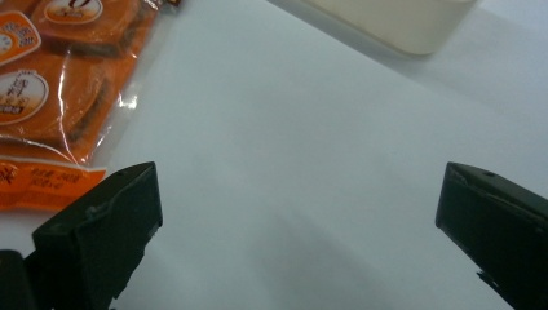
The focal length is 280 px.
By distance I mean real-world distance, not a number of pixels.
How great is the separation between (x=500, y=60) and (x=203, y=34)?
238 millimetres

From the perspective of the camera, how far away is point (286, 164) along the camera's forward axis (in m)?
0.161

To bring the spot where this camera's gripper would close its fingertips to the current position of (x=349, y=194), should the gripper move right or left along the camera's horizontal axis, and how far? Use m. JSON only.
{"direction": "right", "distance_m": 0.033}

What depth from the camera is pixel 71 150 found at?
14.1 cm

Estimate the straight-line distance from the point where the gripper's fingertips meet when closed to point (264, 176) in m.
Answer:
0.047

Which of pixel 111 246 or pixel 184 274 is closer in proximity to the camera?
pixel 111 246

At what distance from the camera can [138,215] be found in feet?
0.247

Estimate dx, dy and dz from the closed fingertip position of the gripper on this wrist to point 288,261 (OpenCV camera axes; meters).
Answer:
(-0.001, 0.042, 0.021)

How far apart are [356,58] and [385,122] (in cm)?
6.1

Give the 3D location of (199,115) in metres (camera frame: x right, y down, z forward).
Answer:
(-0.046, -0.025, 0.176)

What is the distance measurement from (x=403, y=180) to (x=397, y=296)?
0.206 ft

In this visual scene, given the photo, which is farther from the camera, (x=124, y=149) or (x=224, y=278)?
(x=124, y=149)

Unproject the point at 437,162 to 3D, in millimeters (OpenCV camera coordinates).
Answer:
(100, 4, 169)

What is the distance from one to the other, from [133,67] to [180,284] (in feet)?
0.462

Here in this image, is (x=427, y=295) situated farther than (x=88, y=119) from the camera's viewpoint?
No

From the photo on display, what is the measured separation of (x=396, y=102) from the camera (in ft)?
0.629

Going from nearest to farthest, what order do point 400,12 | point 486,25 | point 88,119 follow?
1. point 88,119
2. point 400,12
3. point 486,25

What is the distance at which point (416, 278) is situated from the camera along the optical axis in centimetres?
13.4

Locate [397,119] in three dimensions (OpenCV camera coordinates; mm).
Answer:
(82, -24, 184)

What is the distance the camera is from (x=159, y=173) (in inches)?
6.06

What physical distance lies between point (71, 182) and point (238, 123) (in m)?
0.092

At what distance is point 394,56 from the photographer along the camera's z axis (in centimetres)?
21.6

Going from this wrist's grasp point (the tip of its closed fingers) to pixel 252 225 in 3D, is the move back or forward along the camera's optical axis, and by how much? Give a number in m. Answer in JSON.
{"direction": "forward", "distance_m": 0.029}

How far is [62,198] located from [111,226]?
0.299 feet

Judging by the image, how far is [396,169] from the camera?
0.538 feet

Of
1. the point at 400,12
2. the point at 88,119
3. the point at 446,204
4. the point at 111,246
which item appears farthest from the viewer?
the point at 400,12

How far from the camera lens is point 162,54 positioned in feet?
0.674
